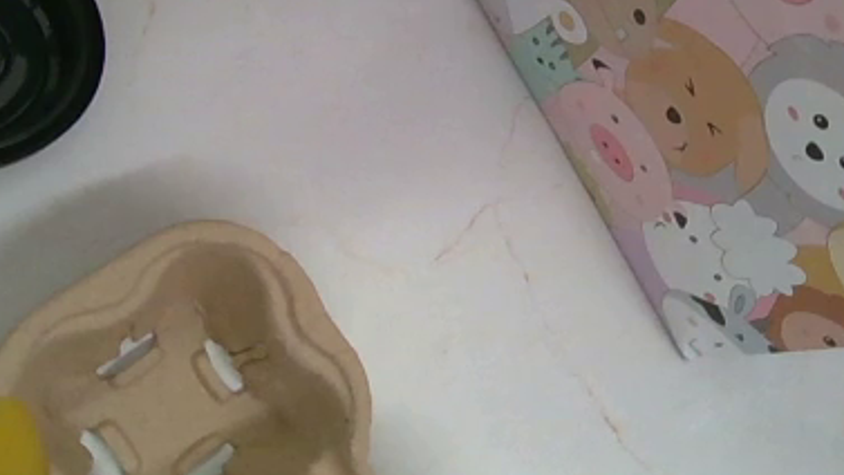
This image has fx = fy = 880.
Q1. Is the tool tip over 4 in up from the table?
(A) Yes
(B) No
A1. (A) Yes

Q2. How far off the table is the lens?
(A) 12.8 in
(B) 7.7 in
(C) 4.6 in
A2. (A) 12.8 in

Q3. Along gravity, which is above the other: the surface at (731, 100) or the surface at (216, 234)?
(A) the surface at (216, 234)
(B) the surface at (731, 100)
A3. (B) the surface at (731, 100)

